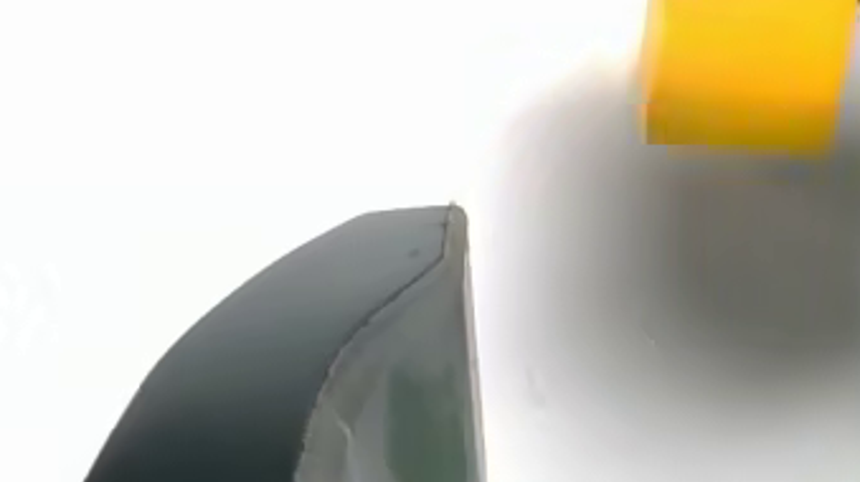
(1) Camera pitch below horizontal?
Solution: approx. 69°
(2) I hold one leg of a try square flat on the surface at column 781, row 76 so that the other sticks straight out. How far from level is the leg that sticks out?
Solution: approx. 83°
